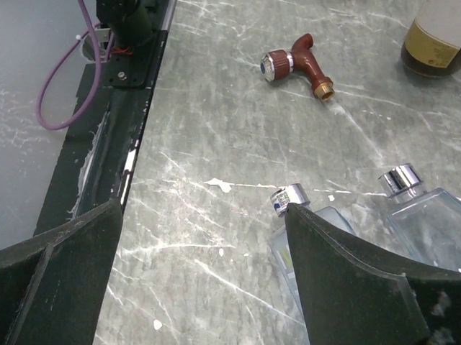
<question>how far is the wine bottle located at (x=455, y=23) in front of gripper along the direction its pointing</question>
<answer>0.232 m forward.</answer>
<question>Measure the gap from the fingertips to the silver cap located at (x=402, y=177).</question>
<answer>Close to 0.232 m.</answer>
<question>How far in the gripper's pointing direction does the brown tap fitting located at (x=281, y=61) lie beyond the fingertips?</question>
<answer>0.292 m more.</answer>
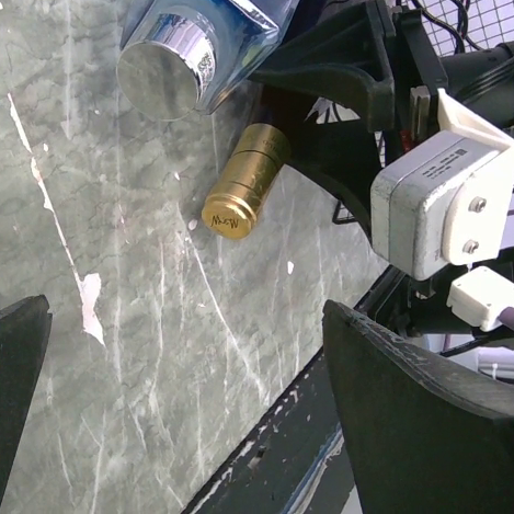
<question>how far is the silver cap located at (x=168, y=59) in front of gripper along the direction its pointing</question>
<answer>0.087 m forward.</answer>
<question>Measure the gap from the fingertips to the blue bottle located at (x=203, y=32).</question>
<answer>Close to 0.110 m.</answer>
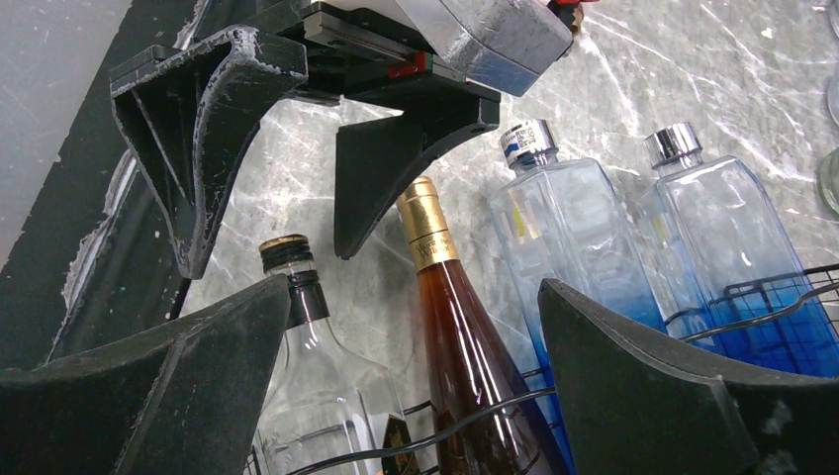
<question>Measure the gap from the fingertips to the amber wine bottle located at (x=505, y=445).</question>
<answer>Close to 0.136 m.</answer>
